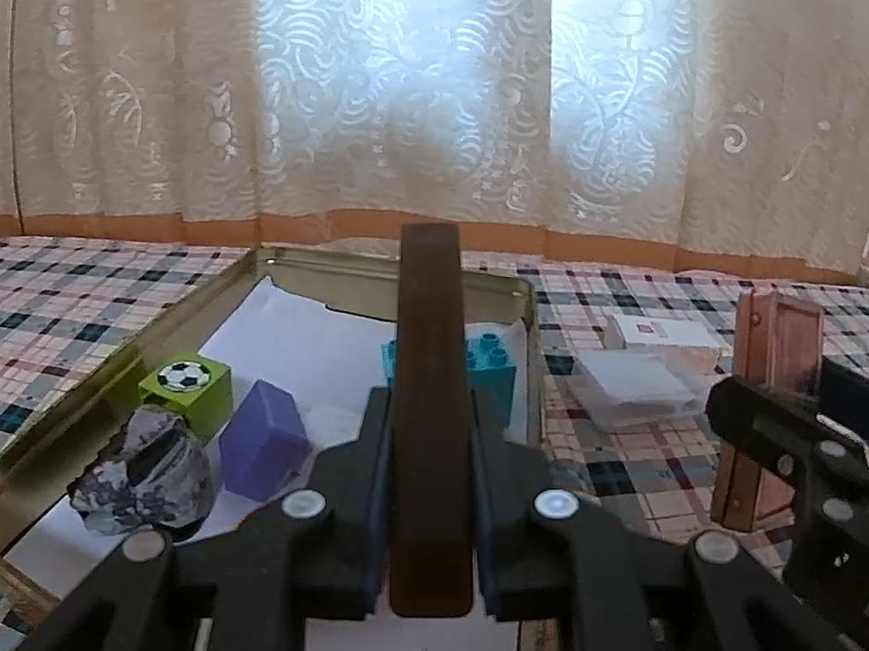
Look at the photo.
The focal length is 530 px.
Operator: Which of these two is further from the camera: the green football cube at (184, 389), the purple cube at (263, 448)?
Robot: green football cube
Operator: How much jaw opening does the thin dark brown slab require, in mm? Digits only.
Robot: 16
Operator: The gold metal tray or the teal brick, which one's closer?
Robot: gold metal tray
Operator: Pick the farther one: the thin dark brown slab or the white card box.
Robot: white card box
